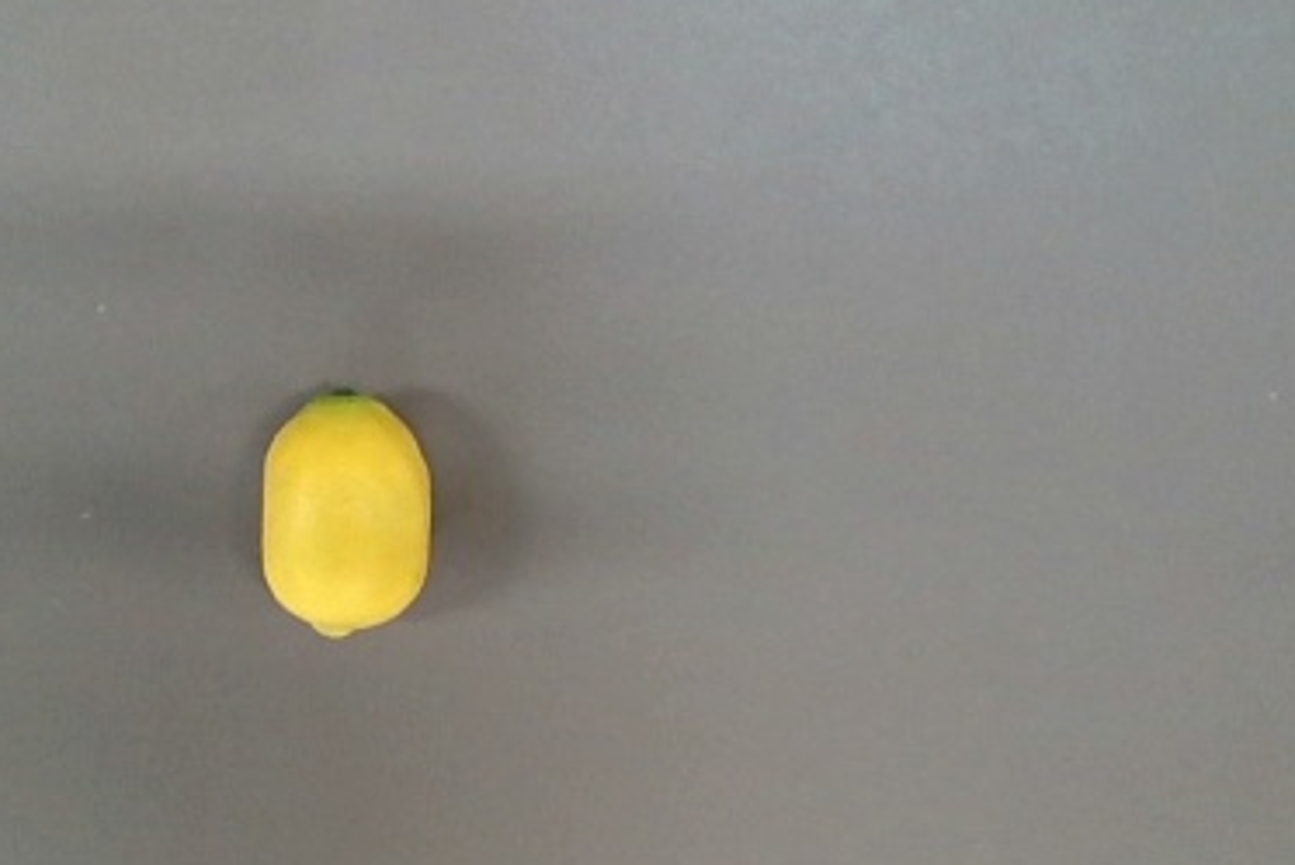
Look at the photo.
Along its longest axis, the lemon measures 3.4 inches.
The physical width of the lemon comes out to 2.3 inches.
